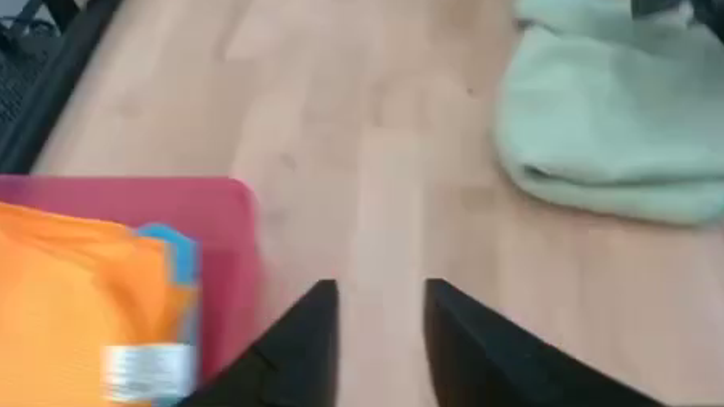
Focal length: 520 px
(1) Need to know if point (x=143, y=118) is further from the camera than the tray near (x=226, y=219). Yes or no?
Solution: Yes.
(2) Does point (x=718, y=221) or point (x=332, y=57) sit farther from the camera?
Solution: point (x=332, y=57)
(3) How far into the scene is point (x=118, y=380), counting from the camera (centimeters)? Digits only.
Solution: 18.2
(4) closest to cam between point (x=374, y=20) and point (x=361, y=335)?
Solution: point (x=361, y=335)
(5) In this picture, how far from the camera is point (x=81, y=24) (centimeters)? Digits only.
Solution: 46.5
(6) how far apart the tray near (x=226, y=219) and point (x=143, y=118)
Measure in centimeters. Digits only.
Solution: 18.4
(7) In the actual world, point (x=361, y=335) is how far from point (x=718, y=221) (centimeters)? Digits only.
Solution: 24.0
